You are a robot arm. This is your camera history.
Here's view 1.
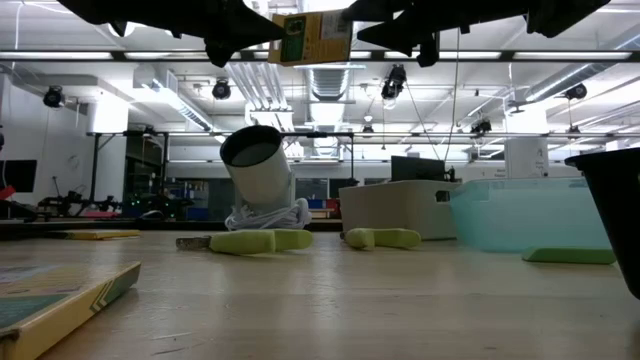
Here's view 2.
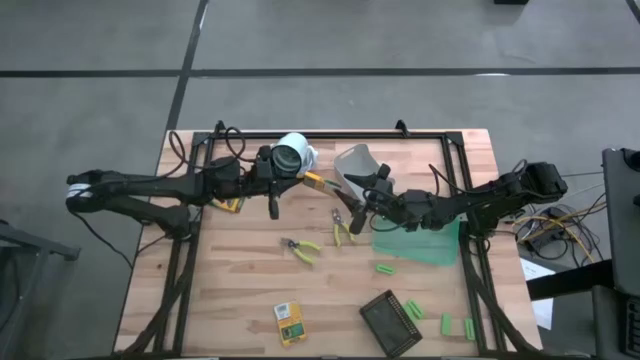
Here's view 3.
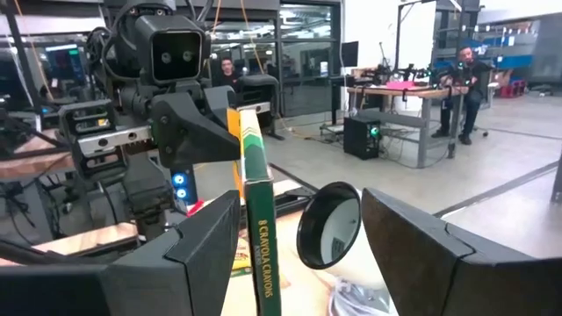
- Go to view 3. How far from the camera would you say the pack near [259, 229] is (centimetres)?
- 9.4cm
